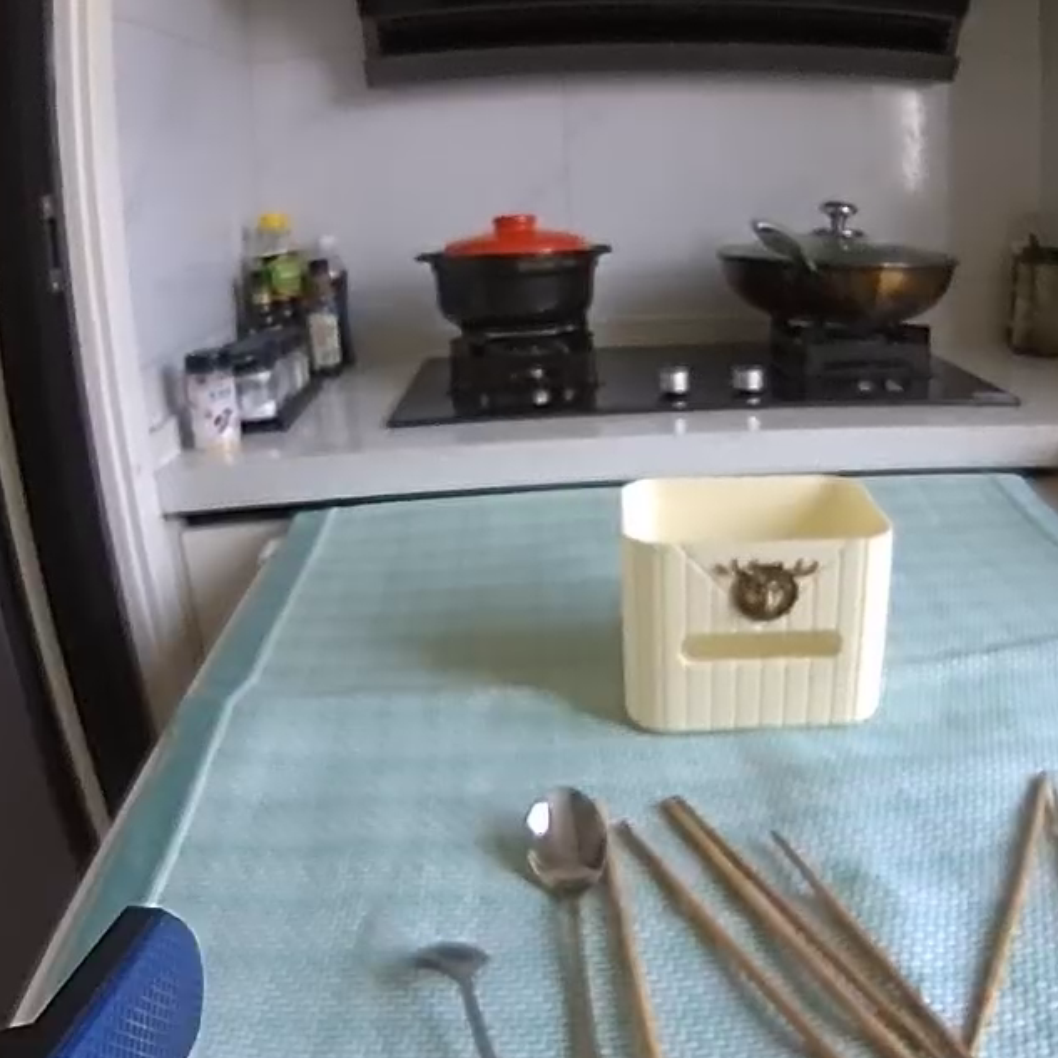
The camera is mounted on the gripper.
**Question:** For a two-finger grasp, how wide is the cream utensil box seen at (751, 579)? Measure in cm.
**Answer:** My estimate is 15.8 centimeters.

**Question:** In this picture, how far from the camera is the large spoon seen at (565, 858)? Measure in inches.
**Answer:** Depth: 19.9 inches.

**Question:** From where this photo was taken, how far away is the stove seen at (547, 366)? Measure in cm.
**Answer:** About 126.1 centimeters.

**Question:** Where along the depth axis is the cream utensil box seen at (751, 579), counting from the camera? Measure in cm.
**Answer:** It's about 58.9 centimeters away.

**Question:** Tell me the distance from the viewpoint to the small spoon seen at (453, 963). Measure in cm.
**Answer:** The small spoon seen at (453, 963) sits about 45.3 centimeters away.

